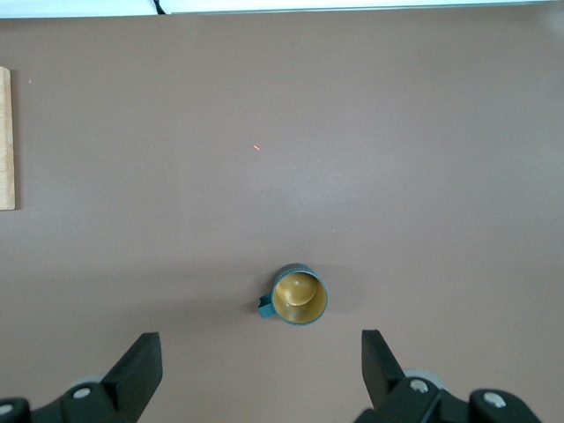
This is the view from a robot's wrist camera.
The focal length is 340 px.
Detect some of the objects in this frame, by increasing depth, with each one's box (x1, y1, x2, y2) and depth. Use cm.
1. light wooden board: [0, 67, 15, 210], 57.0 cm
2. blue mug: [258, 263, 329, 325], 57.6 cm

